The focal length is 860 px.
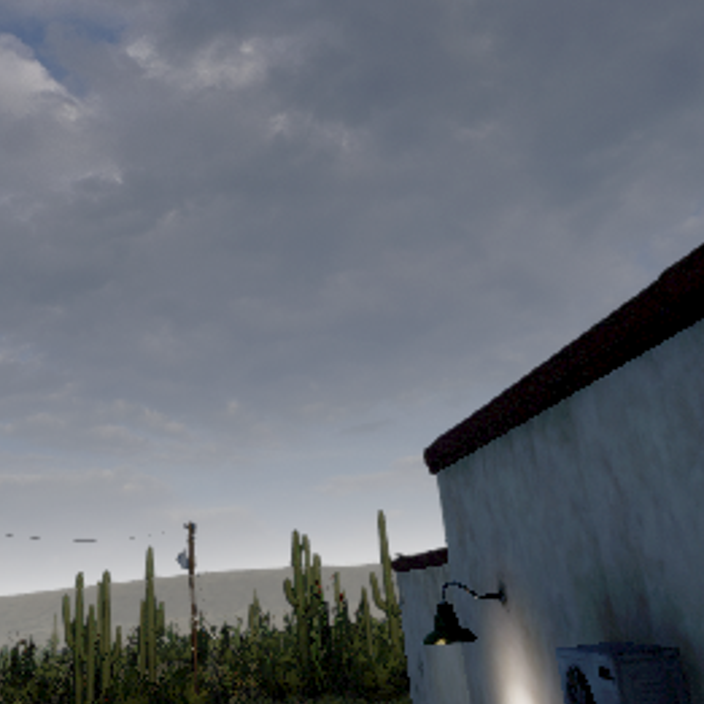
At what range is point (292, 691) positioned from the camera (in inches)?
1719

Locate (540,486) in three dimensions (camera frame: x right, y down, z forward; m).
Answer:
(1.36, 0.90, 6.66)

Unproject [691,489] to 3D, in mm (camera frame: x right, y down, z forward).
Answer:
(1689, 630, 4622)

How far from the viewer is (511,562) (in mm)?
7489

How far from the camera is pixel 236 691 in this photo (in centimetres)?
5504

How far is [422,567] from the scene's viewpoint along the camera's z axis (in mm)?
17447

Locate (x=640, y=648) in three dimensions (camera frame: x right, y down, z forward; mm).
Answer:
(1508, 1497, 5017)

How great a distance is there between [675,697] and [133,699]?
36.4 m

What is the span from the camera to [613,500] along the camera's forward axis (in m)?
5.51

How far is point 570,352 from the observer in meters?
5.66

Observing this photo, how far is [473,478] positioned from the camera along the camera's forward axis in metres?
8.30

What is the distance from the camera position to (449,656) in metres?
16.2

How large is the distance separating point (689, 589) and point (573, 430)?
55.3 inches

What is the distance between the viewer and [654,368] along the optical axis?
4830 millimetres

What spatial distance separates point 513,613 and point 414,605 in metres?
11.5
